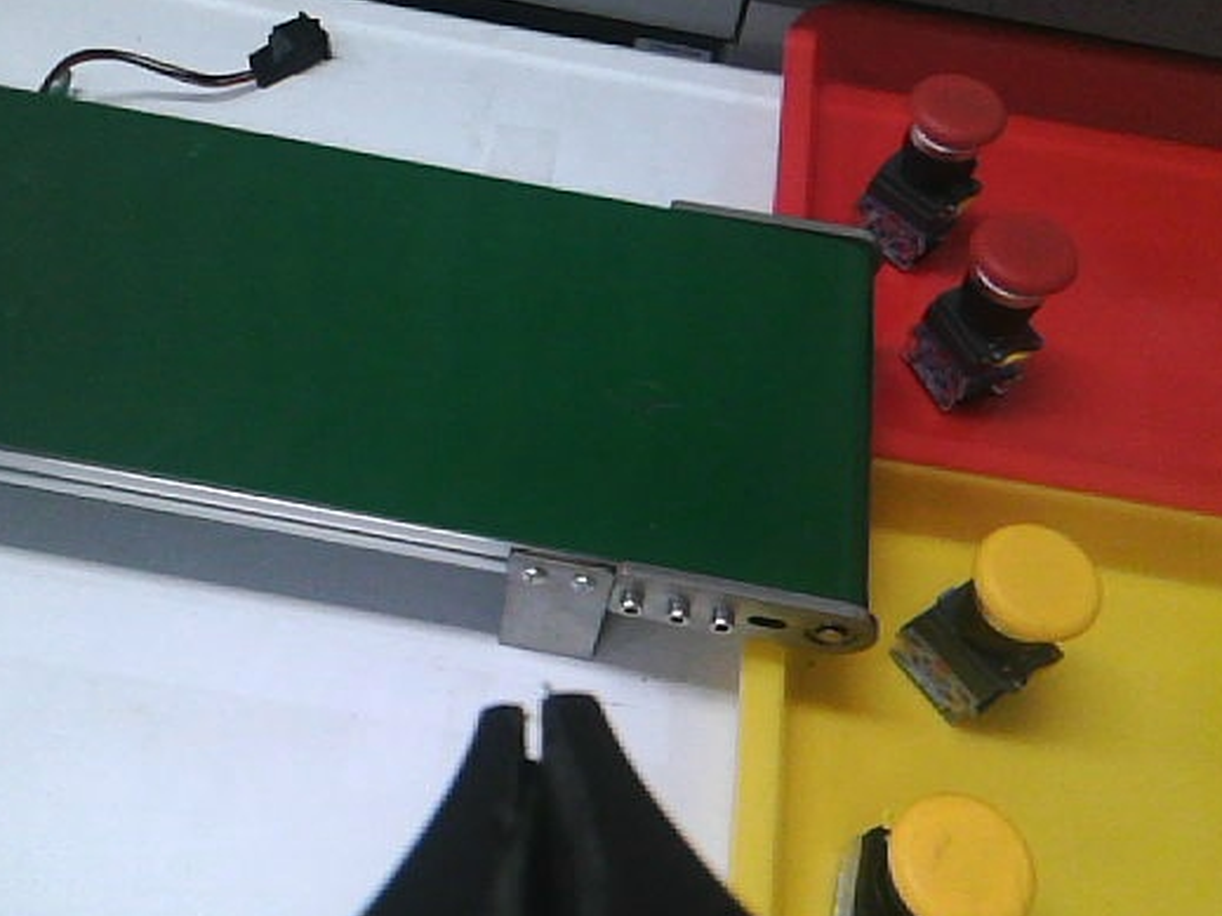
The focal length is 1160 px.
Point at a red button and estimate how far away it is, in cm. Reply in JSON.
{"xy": [1020, 253], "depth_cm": 41.5}
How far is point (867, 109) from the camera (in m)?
0.565
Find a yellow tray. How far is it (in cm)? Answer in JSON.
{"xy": [1136, 761], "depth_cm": 40.1}
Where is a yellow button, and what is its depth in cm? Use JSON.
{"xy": [957, 860], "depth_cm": 30.3}
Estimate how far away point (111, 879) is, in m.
0.361
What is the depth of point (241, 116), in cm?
53.4
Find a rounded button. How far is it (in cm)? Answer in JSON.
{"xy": [957, 111], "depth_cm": 45.3}
